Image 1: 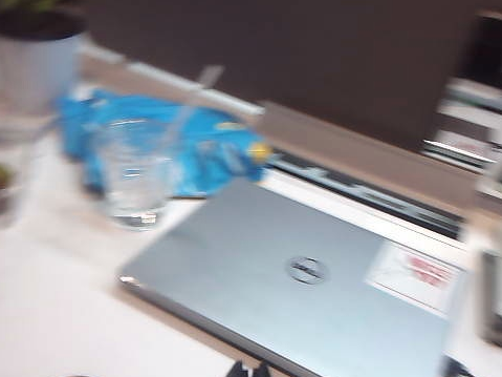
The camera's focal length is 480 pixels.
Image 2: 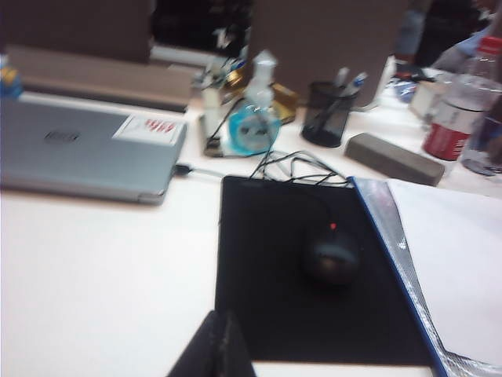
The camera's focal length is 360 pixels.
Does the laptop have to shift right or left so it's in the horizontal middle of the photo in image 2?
right
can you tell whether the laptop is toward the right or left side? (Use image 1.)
right
